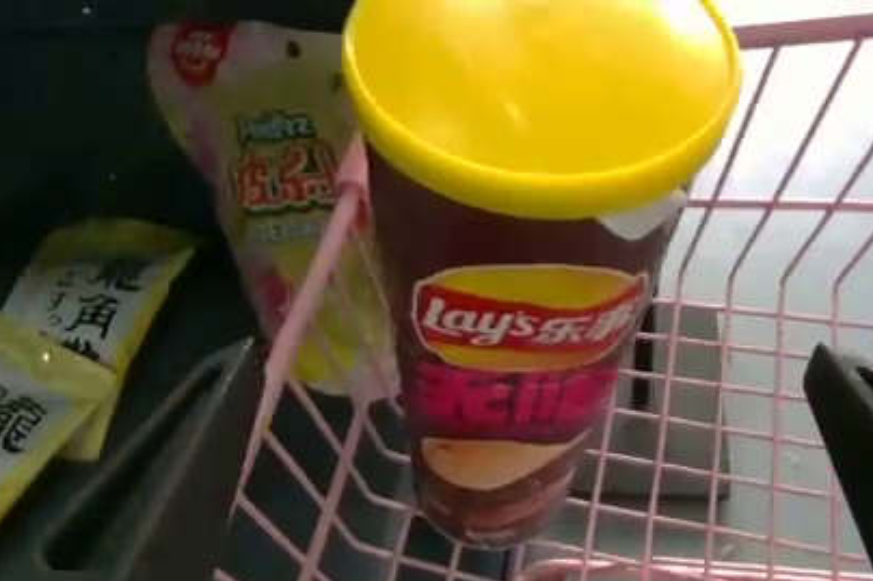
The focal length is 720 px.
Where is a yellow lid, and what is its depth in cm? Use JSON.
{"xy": [545, 106], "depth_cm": 10.9}
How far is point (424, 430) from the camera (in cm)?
20.3
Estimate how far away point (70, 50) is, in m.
0.413
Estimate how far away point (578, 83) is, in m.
0.110
